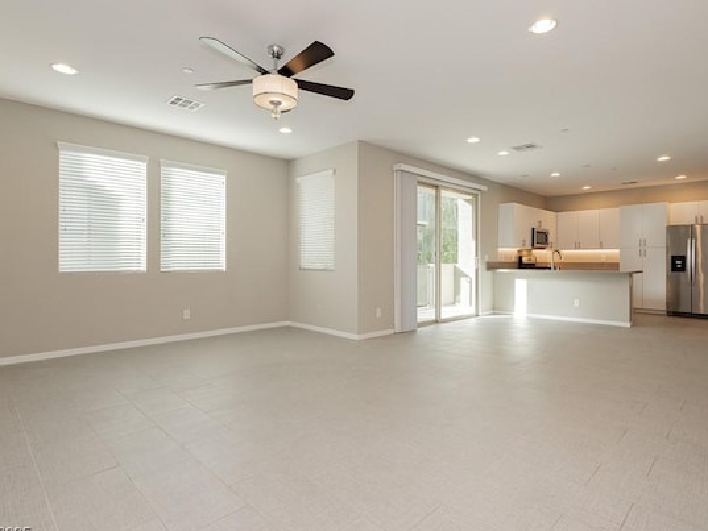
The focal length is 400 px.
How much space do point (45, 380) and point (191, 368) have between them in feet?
4.18

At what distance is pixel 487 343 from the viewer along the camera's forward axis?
17.8ft

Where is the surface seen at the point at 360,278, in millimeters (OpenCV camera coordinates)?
(109, 192, 5796)

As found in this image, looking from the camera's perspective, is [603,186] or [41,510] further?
[603,186]

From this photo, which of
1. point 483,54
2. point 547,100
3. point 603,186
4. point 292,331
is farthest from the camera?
point 603,186

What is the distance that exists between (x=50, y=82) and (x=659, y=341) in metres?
7.89

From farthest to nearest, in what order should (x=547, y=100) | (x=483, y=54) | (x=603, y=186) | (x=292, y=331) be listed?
(x=603, y=186), (x=292, y=331), (x=547, y=100), (x=483, y=54)

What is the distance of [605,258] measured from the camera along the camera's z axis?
932cm

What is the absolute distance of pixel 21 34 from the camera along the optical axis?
3.24 metres

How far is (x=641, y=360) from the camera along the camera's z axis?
4347 millimetres

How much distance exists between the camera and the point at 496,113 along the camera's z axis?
4583 mm

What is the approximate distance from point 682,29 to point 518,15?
4.15ft

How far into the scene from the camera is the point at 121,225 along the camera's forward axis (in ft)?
17.8

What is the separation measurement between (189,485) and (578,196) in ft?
34.6

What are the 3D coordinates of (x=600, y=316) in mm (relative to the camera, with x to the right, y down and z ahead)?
(4501, 938, 7011)

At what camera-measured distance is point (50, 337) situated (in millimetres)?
4889

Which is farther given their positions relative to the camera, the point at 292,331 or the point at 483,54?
the point at 292,331

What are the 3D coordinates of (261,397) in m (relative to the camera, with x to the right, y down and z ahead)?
(-0.76, 1.11, 3.40)

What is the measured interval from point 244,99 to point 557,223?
859cm

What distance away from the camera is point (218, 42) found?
265 centimetres

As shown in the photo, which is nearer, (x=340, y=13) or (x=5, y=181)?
(x=340, y=13)

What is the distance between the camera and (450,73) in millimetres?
3588

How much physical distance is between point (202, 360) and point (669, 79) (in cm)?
559
